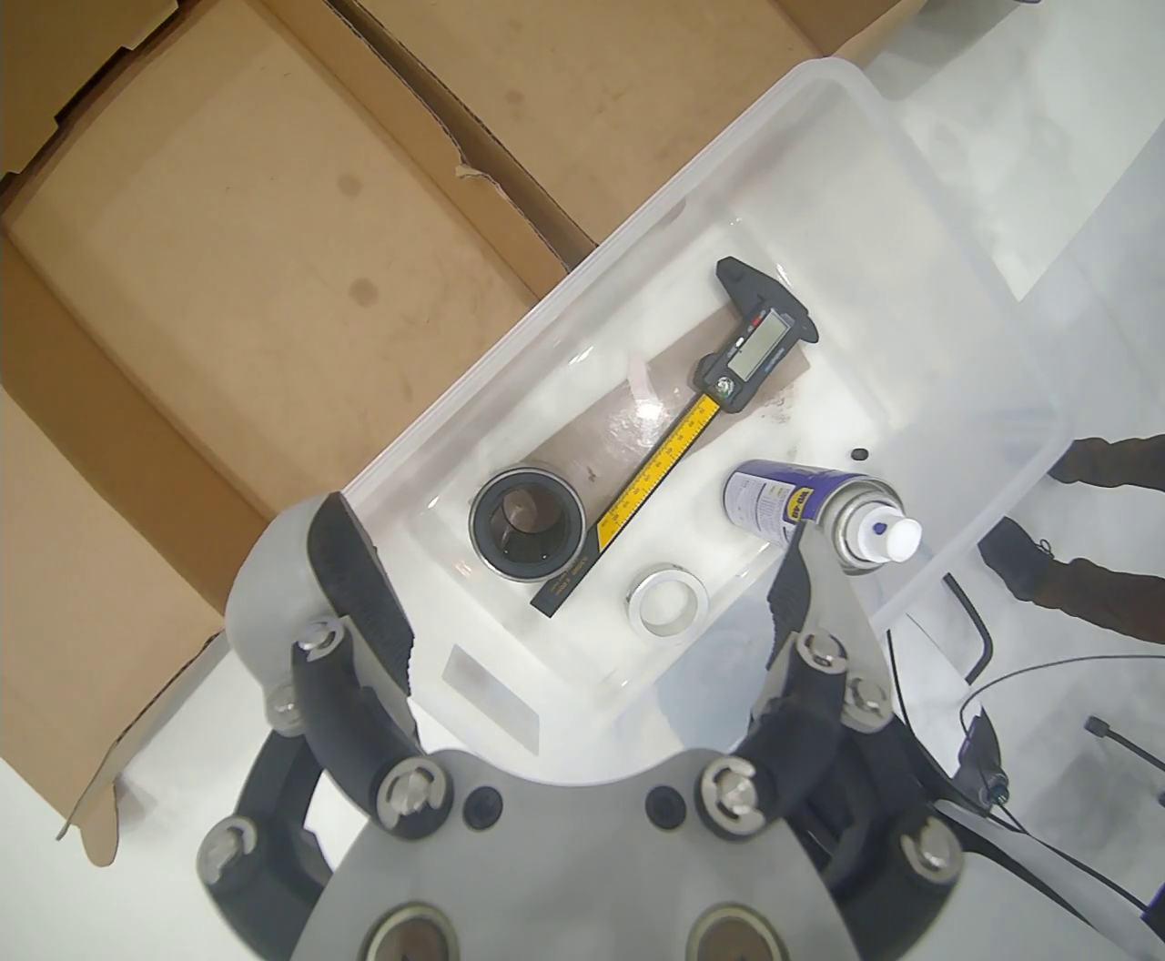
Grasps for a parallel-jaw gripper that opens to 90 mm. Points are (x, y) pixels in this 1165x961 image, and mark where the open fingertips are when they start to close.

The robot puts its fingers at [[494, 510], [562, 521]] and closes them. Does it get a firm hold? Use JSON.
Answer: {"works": false, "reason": "too_narrow"}

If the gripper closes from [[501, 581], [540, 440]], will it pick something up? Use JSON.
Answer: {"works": true}

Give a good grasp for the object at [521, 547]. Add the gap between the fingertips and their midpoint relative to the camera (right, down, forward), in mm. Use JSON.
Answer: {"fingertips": [[455, 503], [600, 527]], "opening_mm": 76, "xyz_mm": [-21, 10, 225]}

